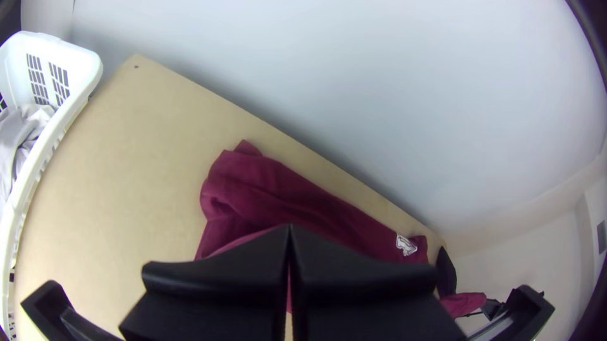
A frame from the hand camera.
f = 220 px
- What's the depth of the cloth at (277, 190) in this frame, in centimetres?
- 30.5 centimetres.
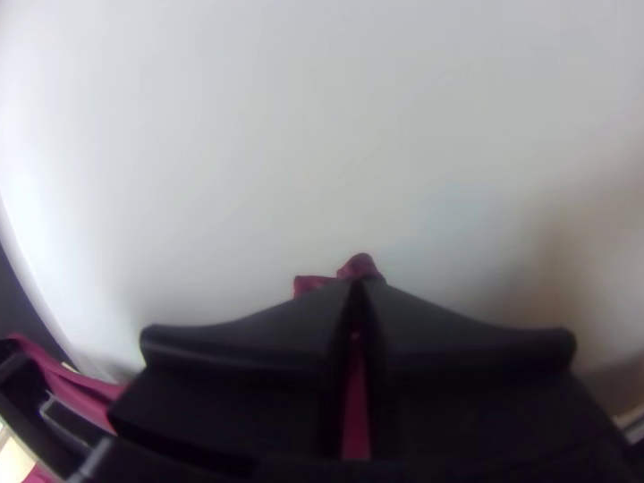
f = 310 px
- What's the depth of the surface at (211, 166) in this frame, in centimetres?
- 27.0 centimetres.
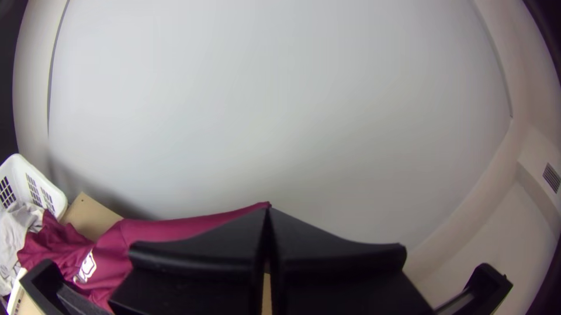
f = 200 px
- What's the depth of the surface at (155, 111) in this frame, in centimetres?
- 45.3 centimetres.
